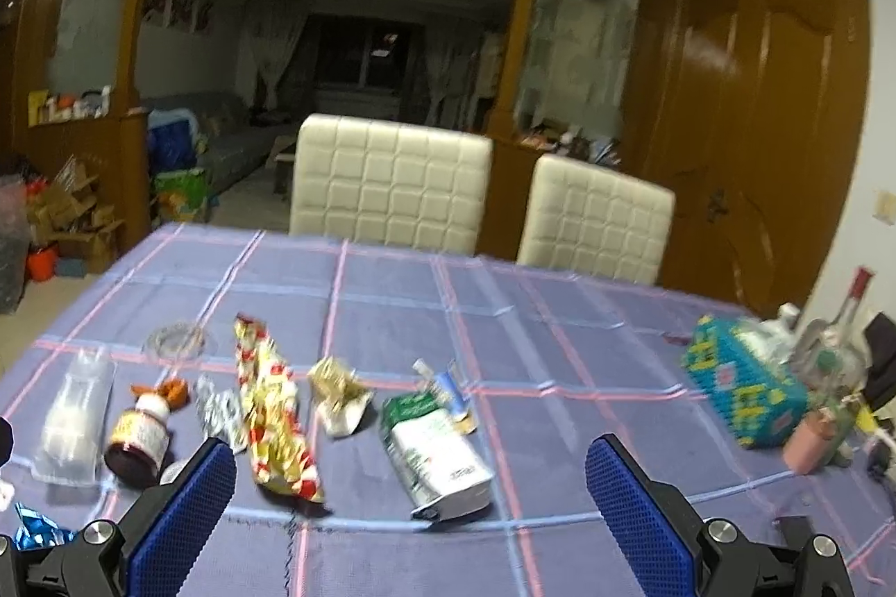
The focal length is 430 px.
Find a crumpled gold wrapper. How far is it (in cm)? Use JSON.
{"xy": [341, 396], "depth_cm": 35.3}
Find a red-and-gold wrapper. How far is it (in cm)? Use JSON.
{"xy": [273, 409], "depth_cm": 33.5}
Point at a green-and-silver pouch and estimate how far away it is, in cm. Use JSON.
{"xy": [440, 454], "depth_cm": 29.9}
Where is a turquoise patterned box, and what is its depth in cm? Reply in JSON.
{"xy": [742, 388], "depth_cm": 42.2}
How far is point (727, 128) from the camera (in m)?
1.30
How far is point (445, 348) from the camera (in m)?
0.50
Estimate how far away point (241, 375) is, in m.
0.36
